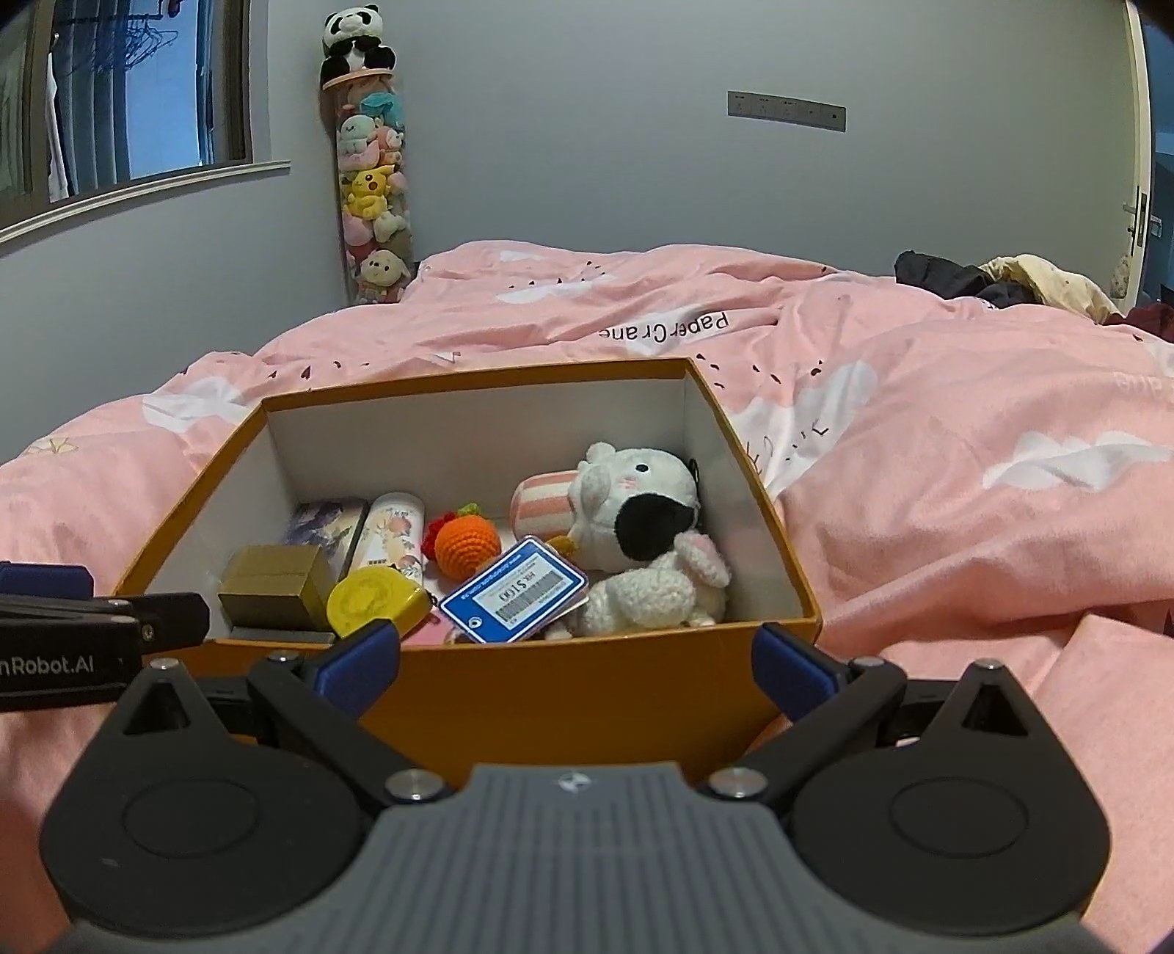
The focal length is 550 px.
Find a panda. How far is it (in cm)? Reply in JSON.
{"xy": [344, 57], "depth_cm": 130.5}
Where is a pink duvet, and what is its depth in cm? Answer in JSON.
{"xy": [968, 468], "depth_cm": 22.1}
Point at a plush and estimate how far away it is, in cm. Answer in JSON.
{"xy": [633, 498], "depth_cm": 28.6}
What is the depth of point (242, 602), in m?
0.25
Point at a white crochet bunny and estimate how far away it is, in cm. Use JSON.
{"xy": [682, 584], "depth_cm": 22.0}
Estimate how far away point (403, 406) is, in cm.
33.5
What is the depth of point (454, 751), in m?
0.19
